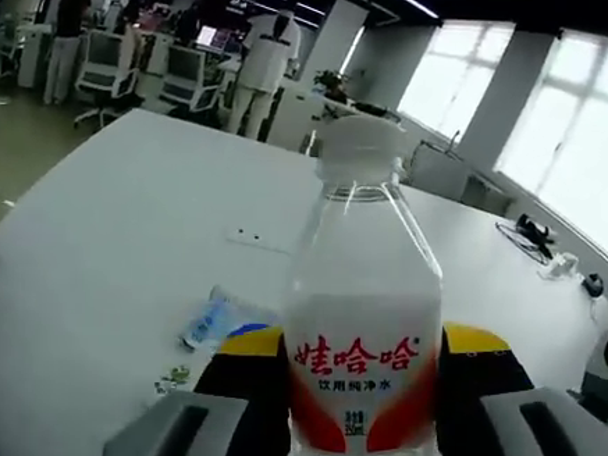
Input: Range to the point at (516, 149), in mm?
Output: 2251 mm
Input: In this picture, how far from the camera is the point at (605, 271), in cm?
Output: 123.4 cm
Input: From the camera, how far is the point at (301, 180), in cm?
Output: 89.8 cm
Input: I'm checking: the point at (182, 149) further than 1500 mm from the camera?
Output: No
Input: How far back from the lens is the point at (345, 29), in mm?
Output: 4877 mm
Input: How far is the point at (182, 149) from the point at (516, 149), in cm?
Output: 289.1 cm
